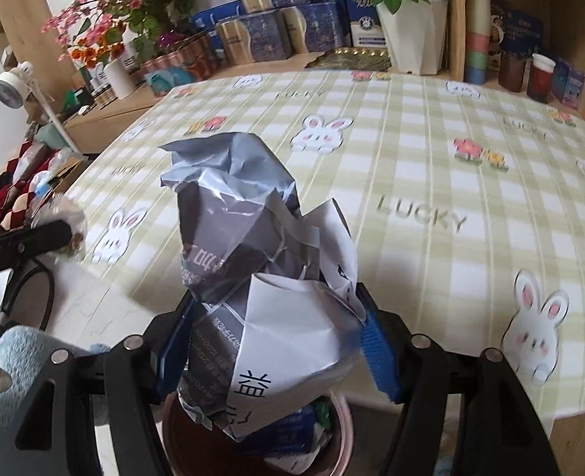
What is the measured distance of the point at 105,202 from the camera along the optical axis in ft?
1.197

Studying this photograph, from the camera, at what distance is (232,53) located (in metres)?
0.726

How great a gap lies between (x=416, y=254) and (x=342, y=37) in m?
0.731

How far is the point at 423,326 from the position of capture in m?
0.181

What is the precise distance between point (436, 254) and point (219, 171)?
19.9 cm

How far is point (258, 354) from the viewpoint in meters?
0.081

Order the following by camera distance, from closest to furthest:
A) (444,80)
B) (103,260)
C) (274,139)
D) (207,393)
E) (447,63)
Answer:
(207,393) → (103,260) → (274,139) → (444,80) → (447,63)

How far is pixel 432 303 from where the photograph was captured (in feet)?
0.622

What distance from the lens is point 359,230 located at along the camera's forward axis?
0.244 meters

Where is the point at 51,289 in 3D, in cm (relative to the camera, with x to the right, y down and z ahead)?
(-117.1, 27.9, 90.8)

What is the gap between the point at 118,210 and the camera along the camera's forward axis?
0.343 m

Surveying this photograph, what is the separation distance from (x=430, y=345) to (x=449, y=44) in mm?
654

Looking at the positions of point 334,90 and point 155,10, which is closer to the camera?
point 334,90

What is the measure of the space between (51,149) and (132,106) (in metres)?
1.110

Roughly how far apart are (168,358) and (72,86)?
1928mm

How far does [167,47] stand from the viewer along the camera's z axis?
0.744 m

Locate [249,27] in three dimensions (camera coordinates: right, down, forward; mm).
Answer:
(-121, -629, 623)

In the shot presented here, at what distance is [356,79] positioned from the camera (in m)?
0.446

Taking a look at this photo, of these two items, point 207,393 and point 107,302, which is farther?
point 107,302

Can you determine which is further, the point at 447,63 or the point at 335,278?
the point at 447,63

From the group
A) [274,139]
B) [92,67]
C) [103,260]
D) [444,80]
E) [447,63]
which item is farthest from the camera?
[92,67]

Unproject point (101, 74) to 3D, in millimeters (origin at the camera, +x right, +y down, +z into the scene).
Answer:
(-1095, -933, 1053)

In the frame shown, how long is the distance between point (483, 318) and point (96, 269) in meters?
0.419
